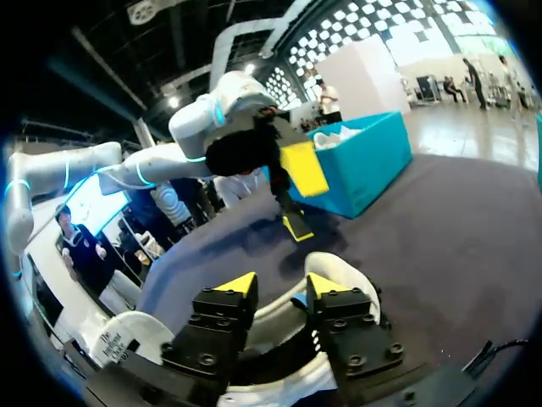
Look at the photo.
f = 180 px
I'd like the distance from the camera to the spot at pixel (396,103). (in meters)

It's roughly 4.06 meters from the lens.

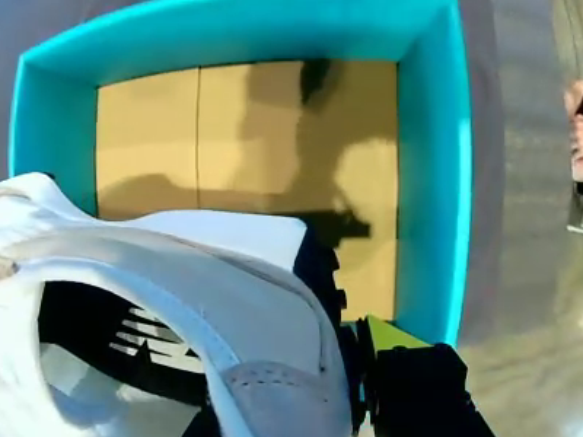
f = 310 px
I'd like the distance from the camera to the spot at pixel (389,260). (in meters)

It's roughly 0.31 meters from the lens.

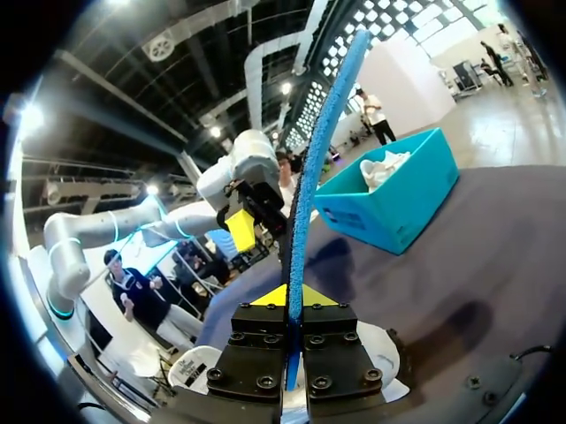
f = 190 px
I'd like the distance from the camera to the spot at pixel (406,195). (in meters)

It's roughly 0.29 meters from the lens.

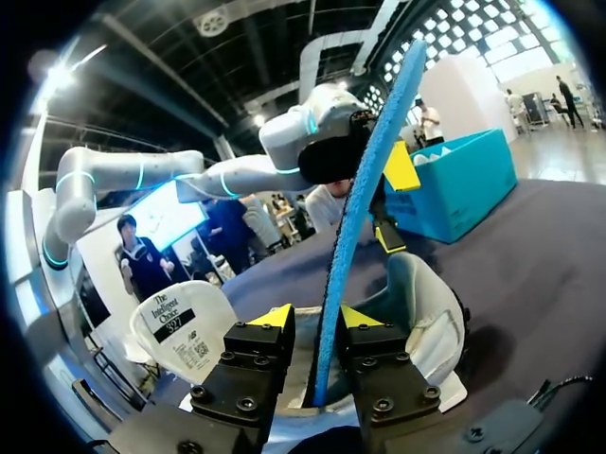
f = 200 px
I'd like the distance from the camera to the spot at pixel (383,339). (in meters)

It's roughly 0.07 meters from the lens.

